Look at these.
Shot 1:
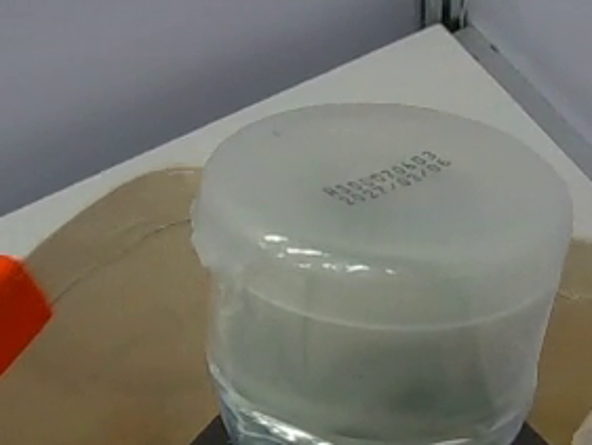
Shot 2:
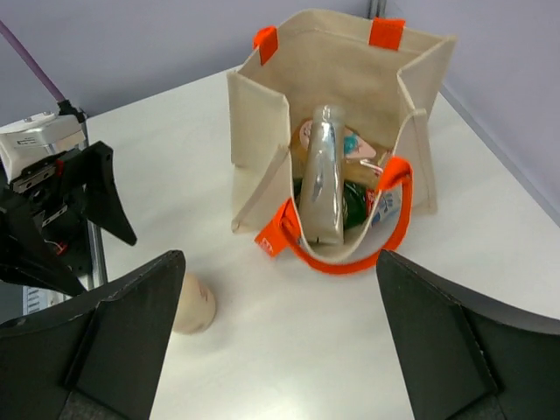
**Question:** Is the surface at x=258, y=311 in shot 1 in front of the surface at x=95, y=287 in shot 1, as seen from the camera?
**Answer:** Yes.

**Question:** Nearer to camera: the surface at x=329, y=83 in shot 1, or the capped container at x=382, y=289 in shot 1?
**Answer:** capped container at x=382, y=289 in shot 1

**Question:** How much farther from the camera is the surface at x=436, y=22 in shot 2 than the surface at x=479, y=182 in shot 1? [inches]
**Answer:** 22.5

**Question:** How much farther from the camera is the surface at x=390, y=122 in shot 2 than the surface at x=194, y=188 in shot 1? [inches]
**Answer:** 9.9

